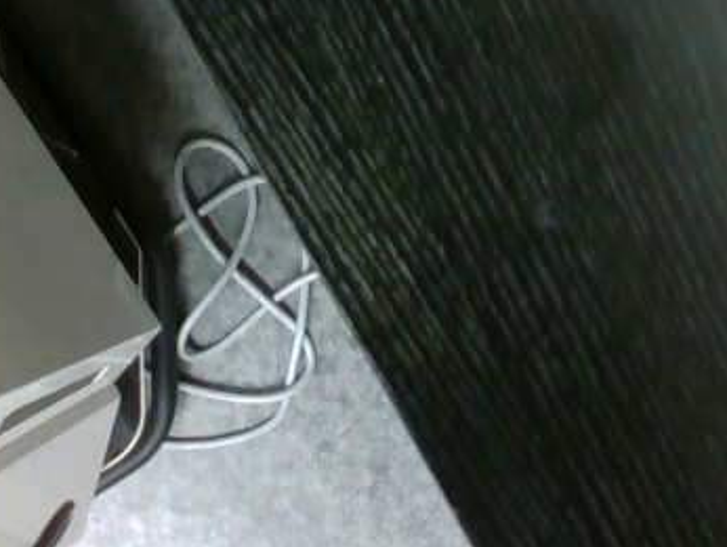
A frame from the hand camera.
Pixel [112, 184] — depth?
1.3m

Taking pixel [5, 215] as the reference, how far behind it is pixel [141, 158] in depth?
0.4m

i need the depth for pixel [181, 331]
1.4m

